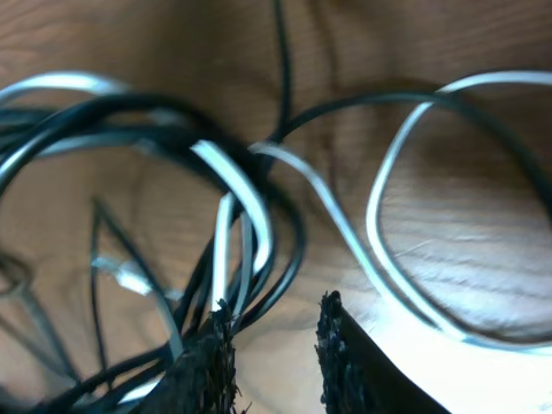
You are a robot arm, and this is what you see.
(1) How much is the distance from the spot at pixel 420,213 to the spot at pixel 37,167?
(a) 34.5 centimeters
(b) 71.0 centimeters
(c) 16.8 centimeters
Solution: (a) 34.5 centimeters
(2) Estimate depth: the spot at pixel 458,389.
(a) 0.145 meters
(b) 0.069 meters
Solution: (a) 0.145 meters
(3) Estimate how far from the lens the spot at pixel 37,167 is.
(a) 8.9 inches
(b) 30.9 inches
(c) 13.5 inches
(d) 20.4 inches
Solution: (c) 13.5 inches
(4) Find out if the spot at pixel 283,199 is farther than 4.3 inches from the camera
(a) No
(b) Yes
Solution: (b) Yes
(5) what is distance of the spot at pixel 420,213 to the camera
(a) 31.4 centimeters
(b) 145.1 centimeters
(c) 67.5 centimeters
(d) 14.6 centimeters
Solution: (d) 14.6 centimeters
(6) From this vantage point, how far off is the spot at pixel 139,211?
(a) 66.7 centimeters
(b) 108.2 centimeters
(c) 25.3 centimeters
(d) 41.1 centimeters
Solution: (c) 25.3 centimeters
